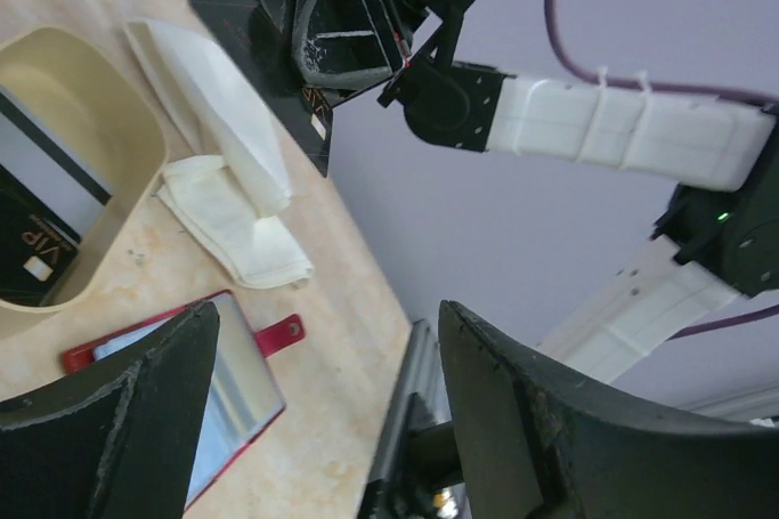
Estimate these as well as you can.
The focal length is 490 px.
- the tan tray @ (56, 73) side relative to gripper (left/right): Left.
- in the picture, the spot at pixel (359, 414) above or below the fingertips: Below.
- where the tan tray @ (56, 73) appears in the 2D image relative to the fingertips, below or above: Above.
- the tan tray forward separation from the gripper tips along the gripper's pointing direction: 7.8 inches.
